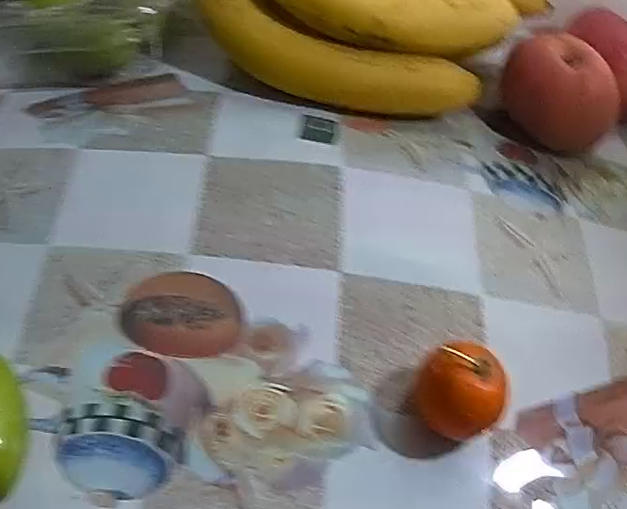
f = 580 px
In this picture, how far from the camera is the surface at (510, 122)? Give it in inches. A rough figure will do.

Maybe 14 in.

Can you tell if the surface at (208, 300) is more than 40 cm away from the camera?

No.

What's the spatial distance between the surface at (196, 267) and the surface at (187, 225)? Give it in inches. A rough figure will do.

~1 in

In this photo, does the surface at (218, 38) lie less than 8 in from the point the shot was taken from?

No.

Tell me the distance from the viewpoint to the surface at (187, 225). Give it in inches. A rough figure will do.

Depth: 10 in.

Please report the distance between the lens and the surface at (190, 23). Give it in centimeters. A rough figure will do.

Its depth is about 38 cm.

